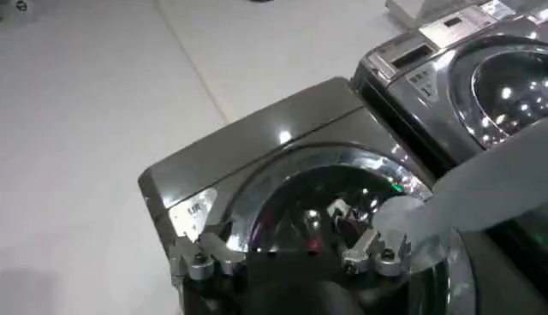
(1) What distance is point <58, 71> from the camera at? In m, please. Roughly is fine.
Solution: Point <58, 71> is at a depth of 1.9 m.
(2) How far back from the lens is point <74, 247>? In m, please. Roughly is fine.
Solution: Point <74, 247> is at a depth of 1.4 m.
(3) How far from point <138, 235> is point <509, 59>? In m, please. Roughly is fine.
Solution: A string stretched from point <509, 59> to point <138, 235> would measure 1.7 m.
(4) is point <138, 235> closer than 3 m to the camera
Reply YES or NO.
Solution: YES.
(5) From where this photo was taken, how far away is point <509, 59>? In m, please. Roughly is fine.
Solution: From where the picture was taken, point <509, 59> is about 0.9 m away.
